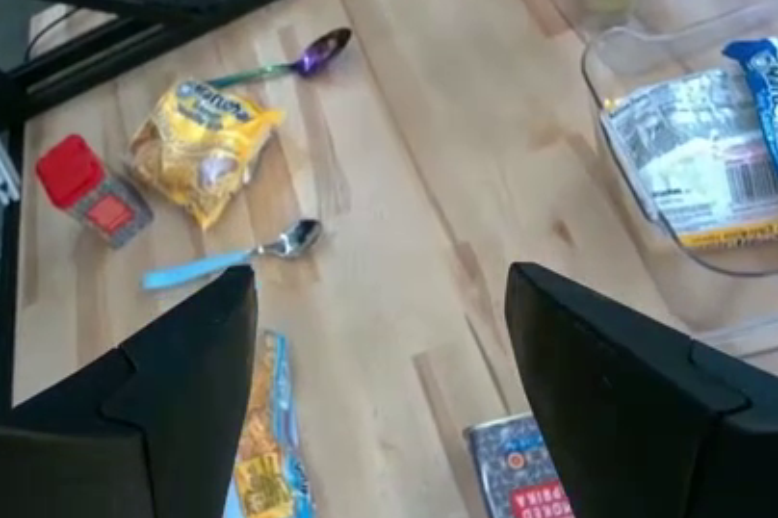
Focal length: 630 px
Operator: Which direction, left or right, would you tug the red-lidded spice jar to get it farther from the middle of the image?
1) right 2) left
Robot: 2)
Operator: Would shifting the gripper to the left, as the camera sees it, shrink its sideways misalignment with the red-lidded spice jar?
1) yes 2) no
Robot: 1)
